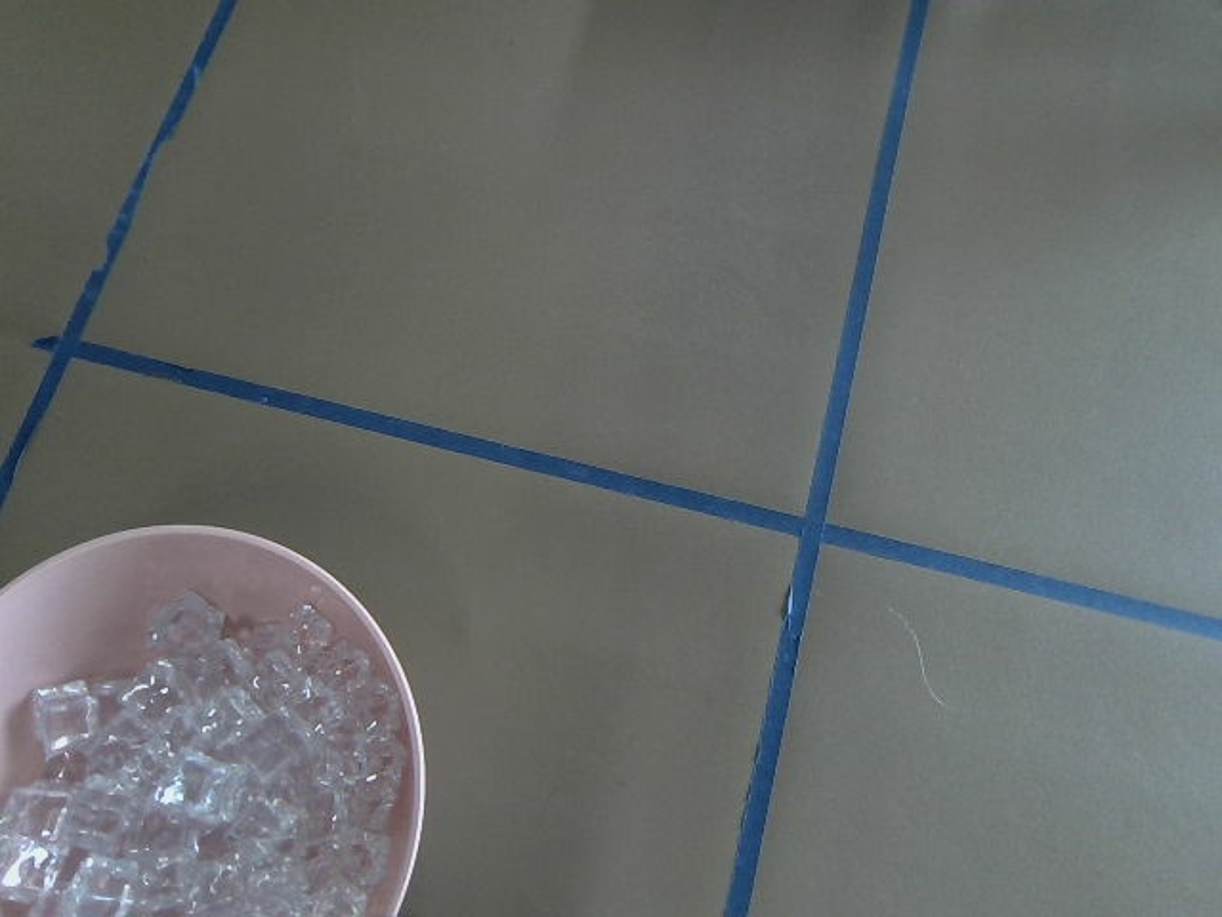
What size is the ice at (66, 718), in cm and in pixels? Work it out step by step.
True size ≈ 2.5 cm
Endpoints: (55, 687), (75, 743)
Size in pixels = √((75 − 55)² + (743 − 687)²) = 59 px
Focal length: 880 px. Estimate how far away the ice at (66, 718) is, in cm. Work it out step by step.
Distance from the camera = focal length × true size / size in pixels = 880 × 2.5 / 59 = 37.3 cm
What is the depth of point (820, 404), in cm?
45.8
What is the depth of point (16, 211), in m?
0.490
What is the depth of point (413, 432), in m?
0.454
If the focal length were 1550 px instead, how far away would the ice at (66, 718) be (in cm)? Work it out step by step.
Distance from the camera = focal length × true size / size in pixels = 1550 × 2.5 / 59 = 65.7 cm
